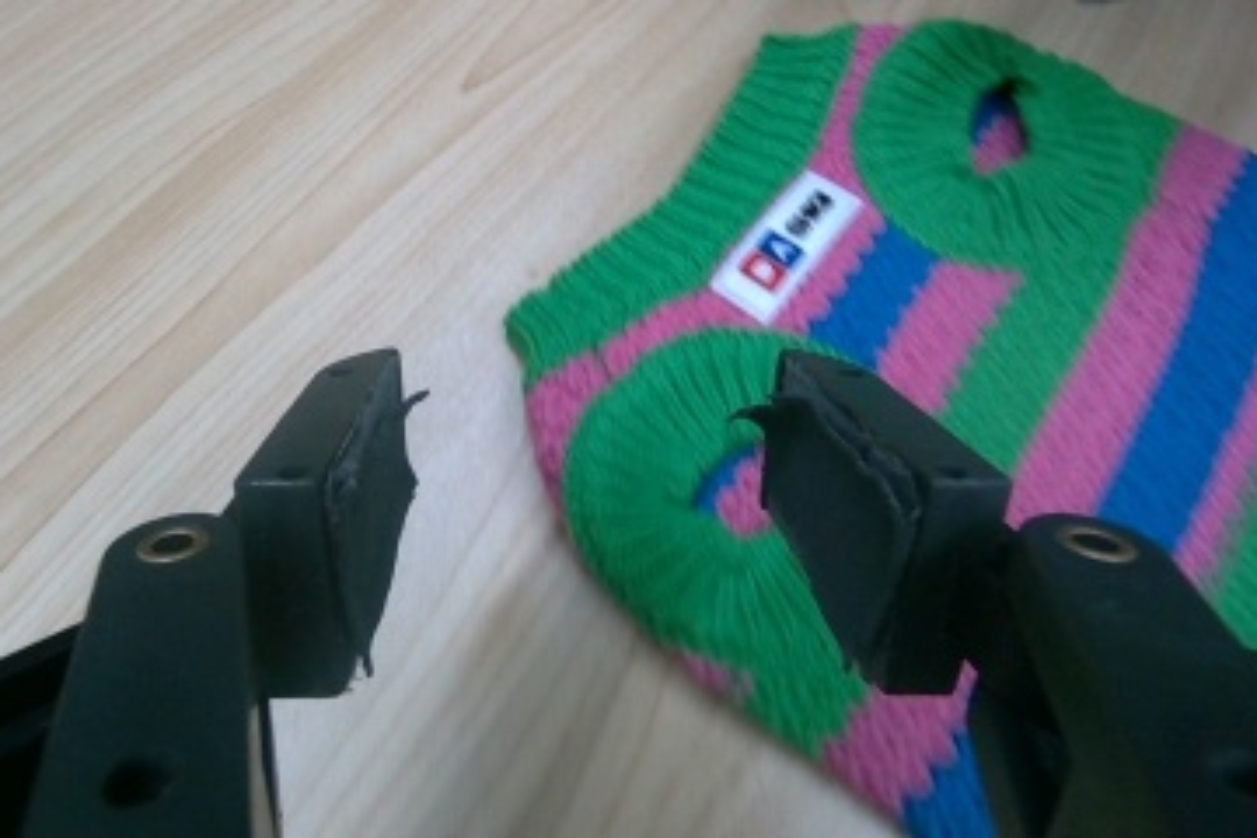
Prompt: Which side of centre would the garment at pixel (1042, 277) appear on in a copy of this photo wrongly mirrored left-to-right twice, left or right?
Response: Right

Prompt: To set a sponge in the same half of the image as the part of the garment at pixel (1042, 277), should the robot put it in the right or left half?
Response: Right

